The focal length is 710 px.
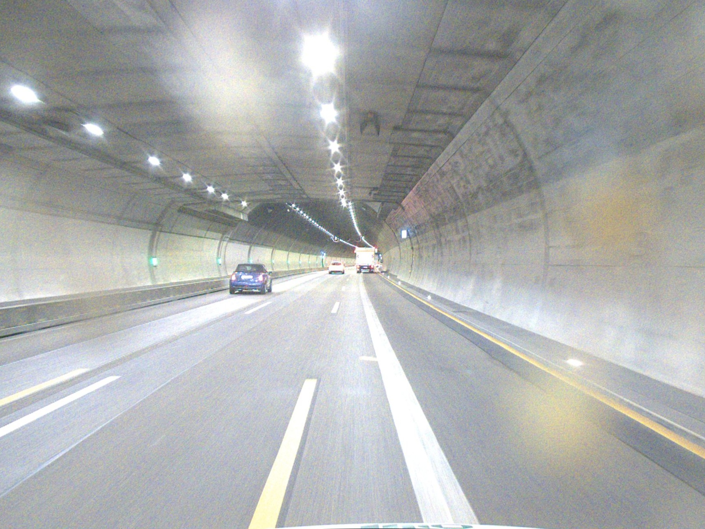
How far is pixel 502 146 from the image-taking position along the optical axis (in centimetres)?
1661

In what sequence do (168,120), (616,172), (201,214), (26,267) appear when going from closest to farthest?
(616,172) < (168,120) < (26,267) < (201,214)

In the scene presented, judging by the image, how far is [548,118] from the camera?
12830mm

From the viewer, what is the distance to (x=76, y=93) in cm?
1631

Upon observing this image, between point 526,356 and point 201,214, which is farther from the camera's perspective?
point 201,214

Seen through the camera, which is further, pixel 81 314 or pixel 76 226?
pixel 76 226

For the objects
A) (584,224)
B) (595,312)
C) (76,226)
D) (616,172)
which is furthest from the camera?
(76,226)

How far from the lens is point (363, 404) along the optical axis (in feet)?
25.9

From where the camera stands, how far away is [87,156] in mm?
23418

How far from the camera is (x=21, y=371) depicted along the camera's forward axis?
10041 mm

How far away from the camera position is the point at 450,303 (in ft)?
85.6

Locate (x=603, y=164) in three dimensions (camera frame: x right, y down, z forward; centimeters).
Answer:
(406, -154, 1134)

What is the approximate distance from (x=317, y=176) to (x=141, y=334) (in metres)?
18.4

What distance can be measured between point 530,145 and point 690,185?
20.2 feet

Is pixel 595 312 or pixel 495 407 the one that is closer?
pixel 495 407

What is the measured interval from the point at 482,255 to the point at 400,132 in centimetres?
515

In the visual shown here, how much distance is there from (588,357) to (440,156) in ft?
43.2

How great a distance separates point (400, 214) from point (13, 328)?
34.6 m

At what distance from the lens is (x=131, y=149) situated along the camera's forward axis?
23.8 metres

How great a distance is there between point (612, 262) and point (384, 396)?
16.7 ft

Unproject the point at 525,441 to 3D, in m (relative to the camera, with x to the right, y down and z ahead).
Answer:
(1.55, 1.50, 6.31)

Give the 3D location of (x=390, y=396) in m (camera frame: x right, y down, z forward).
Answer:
(0.45, 1.48, 8.40)

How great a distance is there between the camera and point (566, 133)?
1243 centimetres
